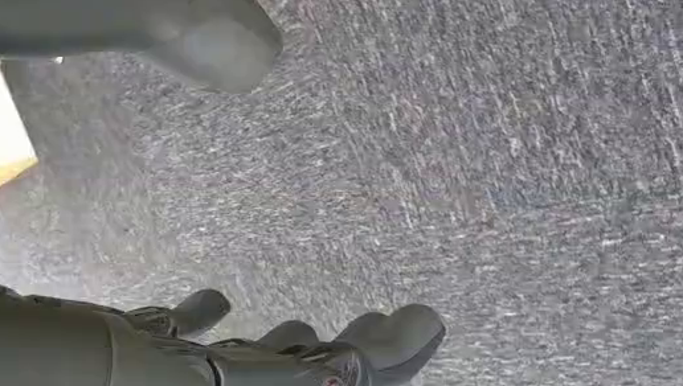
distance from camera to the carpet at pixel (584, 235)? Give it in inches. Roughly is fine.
26 in

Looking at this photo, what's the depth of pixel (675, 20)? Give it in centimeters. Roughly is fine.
56 cm

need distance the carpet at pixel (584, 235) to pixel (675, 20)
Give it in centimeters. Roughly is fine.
23 cm

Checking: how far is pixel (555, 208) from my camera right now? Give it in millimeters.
675 mm

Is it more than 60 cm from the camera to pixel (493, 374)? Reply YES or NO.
YES

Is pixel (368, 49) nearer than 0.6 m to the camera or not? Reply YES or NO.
NO

